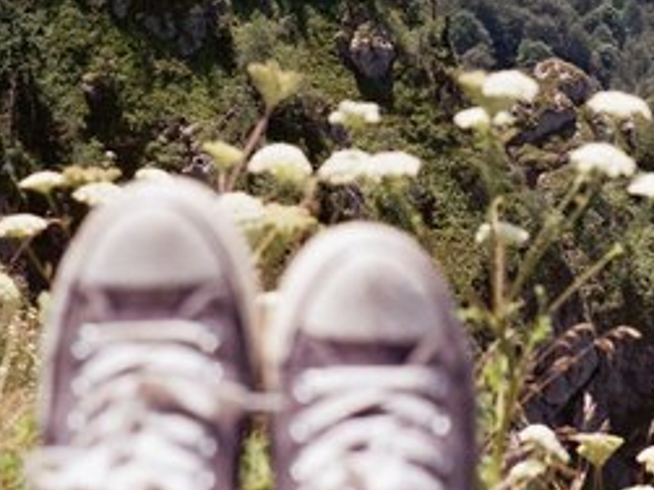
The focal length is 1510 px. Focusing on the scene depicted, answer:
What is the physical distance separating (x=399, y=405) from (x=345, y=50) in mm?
51616

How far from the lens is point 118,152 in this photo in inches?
1706

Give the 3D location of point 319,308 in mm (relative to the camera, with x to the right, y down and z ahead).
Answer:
(-14, 126, 3026)

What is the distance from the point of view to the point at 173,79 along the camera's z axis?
45659 millimetres

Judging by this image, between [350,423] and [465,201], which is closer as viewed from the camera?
[350,423]

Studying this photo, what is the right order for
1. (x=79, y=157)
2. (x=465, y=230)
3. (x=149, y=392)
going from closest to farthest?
(x=149, y=392), (x=79, y=157), (x=465, y=230)

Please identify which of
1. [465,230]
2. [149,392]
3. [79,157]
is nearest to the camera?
[149,392]

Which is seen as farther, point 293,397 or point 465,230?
point 465,230

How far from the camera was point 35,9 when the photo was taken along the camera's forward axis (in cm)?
4341

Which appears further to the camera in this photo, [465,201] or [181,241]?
[465,201]

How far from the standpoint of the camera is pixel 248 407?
102 inches

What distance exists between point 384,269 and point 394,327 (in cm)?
13

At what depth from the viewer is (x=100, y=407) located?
9.22ft

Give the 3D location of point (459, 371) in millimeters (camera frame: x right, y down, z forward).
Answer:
(269, 256, 3057)

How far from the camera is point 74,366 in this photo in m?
3.00

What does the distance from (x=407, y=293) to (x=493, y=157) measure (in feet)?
1.51

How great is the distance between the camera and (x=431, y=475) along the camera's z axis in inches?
111

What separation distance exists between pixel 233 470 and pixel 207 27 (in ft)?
147

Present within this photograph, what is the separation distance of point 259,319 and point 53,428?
0.47 metres

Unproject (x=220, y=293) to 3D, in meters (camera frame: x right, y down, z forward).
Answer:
(-0.21, 0.09, 3.02)

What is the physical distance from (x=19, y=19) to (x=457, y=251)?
14.1 meters

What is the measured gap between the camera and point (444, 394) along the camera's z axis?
2.99 m

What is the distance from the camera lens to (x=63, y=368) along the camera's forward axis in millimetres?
3007
